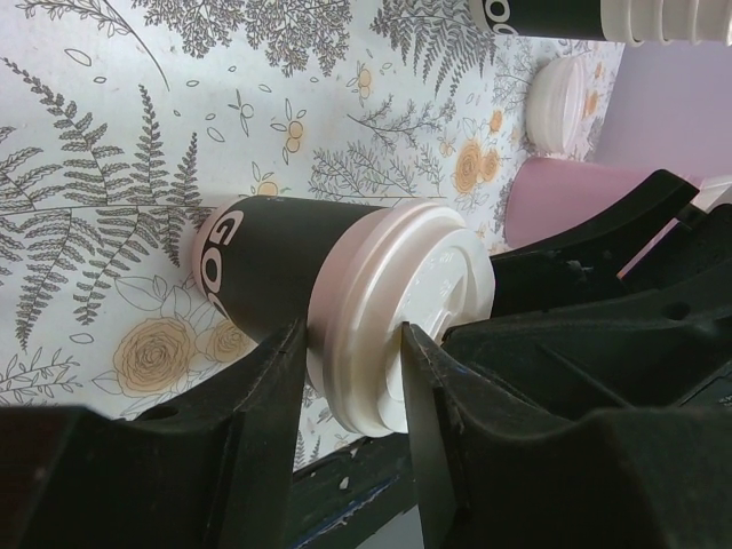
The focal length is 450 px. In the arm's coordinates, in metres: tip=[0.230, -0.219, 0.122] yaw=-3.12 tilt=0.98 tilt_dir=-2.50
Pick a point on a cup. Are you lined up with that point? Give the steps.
Cup: at (359, 269)
Spot straight below the gripper: (268, 298)
Offset right in the image ≈ -0.002 m
Offset up in the image ≈ 0.024 m
Image right, in the arm's axes = (cos(yaw), sin(yaw)) = (cos(-3.12), sin(-3.12)) = (-1.000, -0.022)
Image up, in the arm's axes = (-sin(yaw), cos(yaw)) = (0.022, -1.000)
Move = offset right · image right + offset up · image up = -0.002 · (-1.000, -0.022) + 0.024 · (0.022, -1.000) = (0.003, -0.024) m
New position = tip + move = (0.230, -0.219) + (0.003, -0.024) = (0.233, -0.243) m
Distance to move = √(0.003² + (-0.024)²) = 0.024 m
Lined up (within 0.02 m)? 0.024 ≥ 0.02, so no
